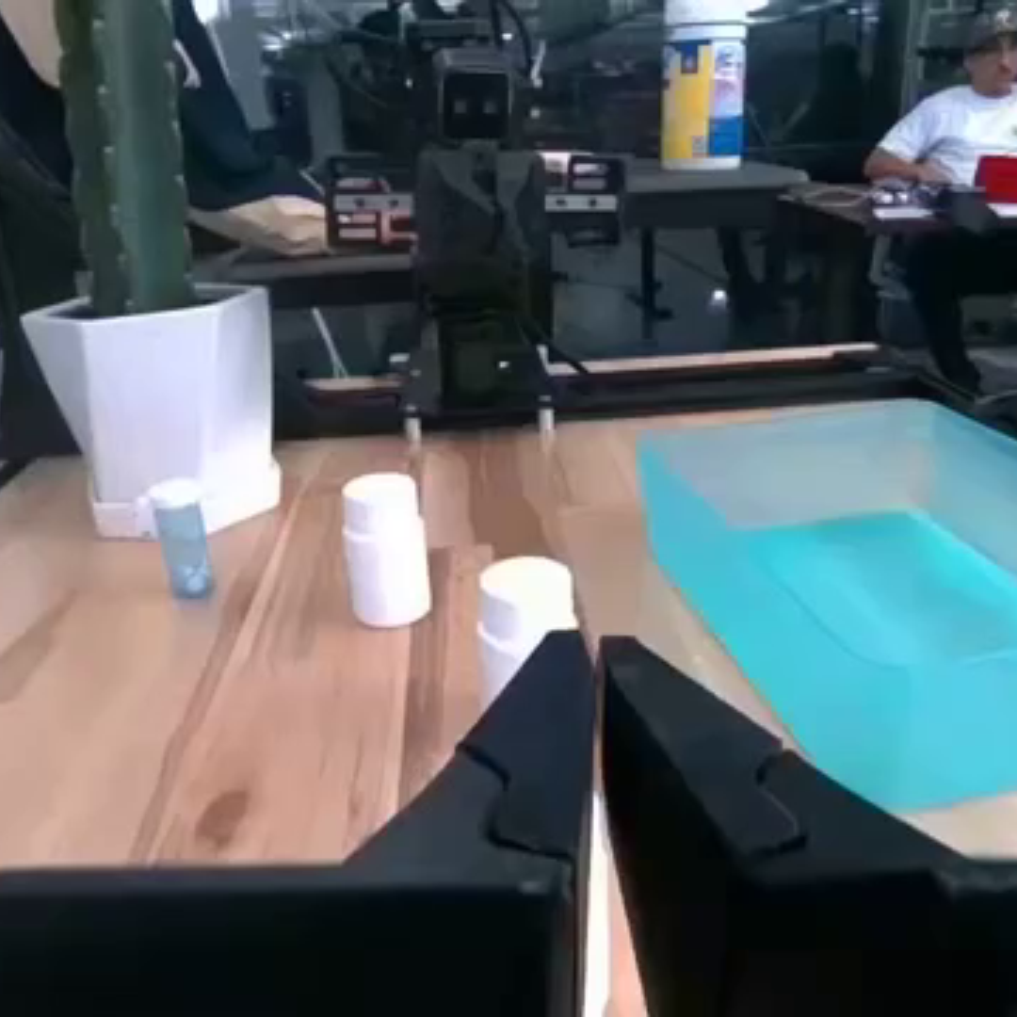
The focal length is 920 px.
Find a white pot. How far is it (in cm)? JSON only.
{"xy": [156, 377], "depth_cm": 54.7}
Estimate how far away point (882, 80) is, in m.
3.107
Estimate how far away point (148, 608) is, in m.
0.502
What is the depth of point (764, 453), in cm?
54.1
